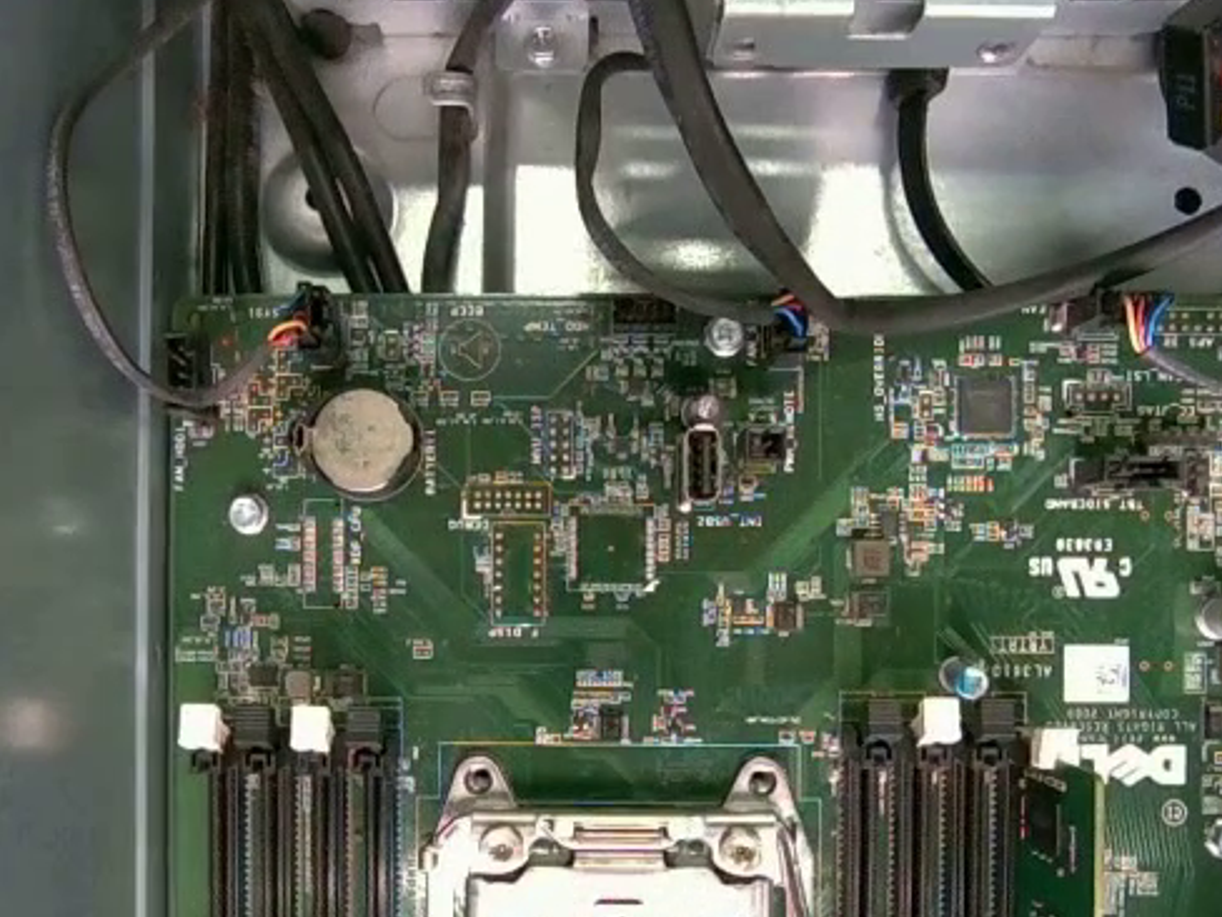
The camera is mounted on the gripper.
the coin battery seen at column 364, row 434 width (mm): 21
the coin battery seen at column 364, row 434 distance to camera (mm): 191
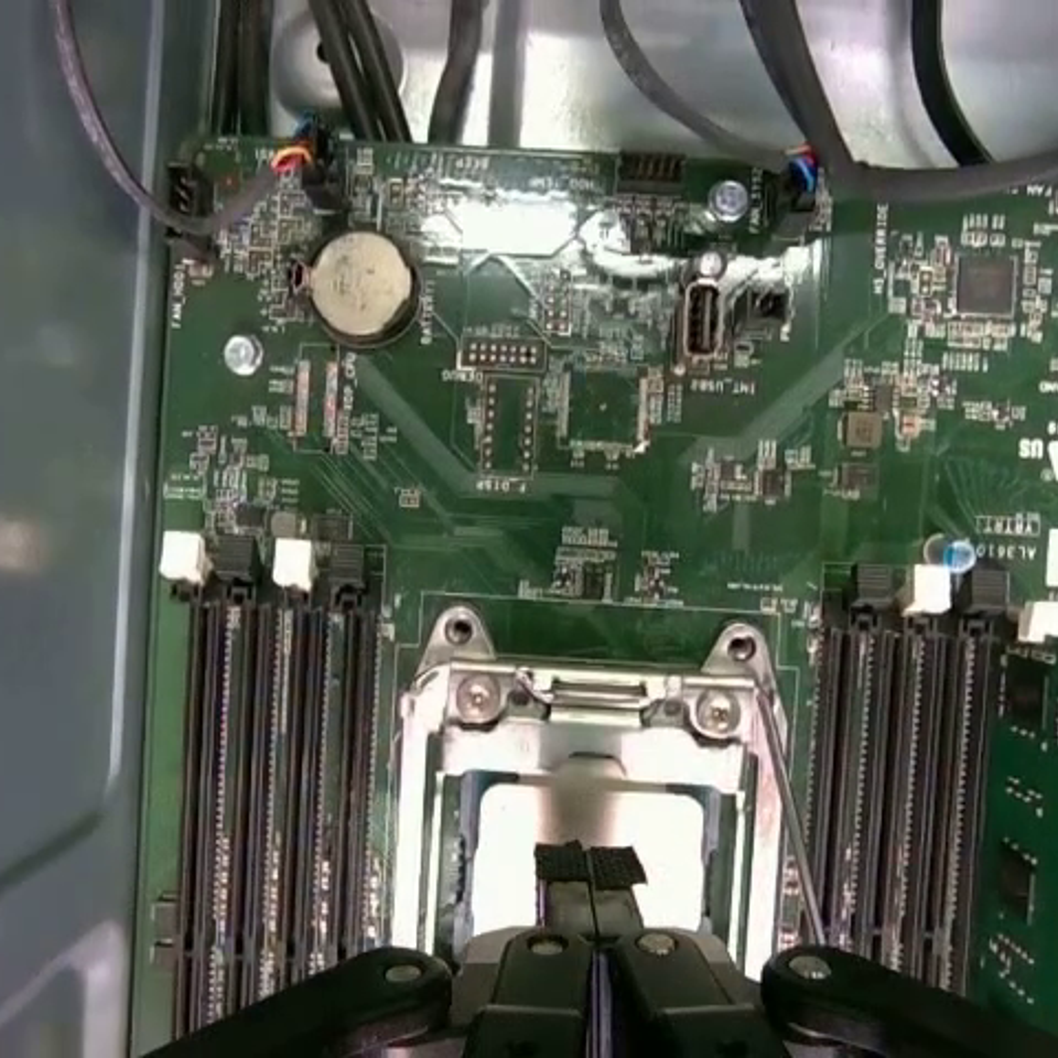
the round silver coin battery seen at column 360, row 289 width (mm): 20
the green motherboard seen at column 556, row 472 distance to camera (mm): 173
